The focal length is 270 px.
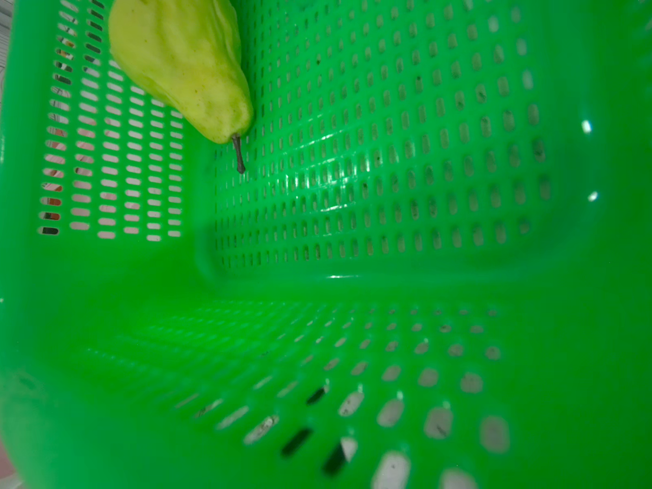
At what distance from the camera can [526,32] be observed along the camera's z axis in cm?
9.8

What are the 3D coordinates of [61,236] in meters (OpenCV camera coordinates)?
(-0.136, -0.004, 0.128)

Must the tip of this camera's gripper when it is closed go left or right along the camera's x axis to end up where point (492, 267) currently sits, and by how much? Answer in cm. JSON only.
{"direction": "right", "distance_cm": 6.5}

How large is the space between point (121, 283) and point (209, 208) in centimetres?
6.6

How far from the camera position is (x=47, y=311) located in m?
0.117

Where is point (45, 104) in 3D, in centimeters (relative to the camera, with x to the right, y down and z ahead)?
(-14.7, -6.8, 12.9)

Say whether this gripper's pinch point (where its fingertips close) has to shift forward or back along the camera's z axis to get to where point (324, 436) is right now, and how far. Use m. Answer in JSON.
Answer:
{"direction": "back", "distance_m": 0.030}

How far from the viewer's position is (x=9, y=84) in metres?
0.123

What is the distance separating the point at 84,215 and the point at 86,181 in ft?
0.060

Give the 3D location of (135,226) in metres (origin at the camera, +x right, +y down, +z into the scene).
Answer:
(-0.114, -0.010, 0.153)

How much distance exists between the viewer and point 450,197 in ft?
0.352

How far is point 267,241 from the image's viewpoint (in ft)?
0.501

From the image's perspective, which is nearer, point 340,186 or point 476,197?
point 476,197

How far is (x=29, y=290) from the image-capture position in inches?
4.53

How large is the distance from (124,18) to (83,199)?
8.8 cm

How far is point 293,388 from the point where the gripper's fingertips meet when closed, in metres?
0.024

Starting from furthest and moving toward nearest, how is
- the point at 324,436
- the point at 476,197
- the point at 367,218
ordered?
the point at 367,218 > the point at 476,197 > the point at 324,436

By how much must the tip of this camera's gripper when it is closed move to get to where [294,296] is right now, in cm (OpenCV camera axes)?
(-0.9, -2.5, 4.3)

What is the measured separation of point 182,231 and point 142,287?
4.0 centimetres

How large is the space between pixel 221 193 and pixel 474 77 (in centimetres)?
14.4

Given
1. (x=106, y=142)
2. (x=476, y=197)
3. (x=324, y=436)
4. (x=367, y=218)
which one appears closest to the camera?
(x=324, y=436)

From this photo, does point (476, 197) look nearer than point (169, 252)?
Yes

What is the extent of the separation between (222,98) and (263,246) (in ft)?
0.253

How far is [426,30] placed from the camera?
0.115m

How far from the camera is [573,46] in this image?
91 mm

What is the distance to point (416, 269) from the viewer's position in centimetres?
11.2
